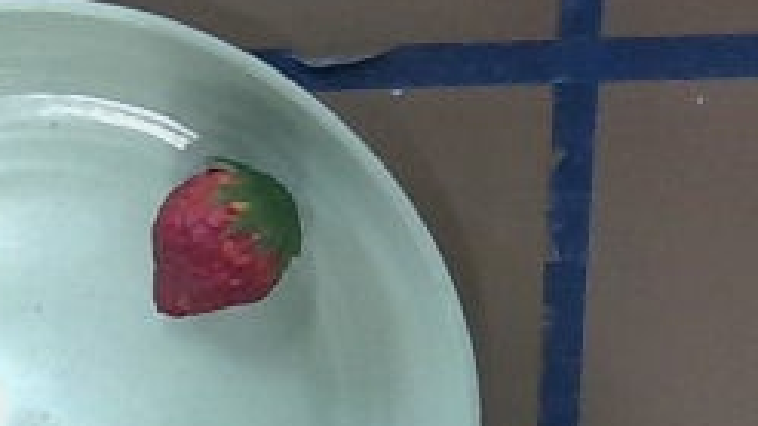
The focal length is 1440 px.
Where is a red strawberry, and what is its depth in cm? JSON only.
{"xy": [225, 225], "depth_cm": 30.1}
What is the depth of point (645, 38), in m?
0.319
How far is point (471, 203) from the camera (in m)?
0.329
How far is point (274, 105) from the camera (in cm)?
30.4
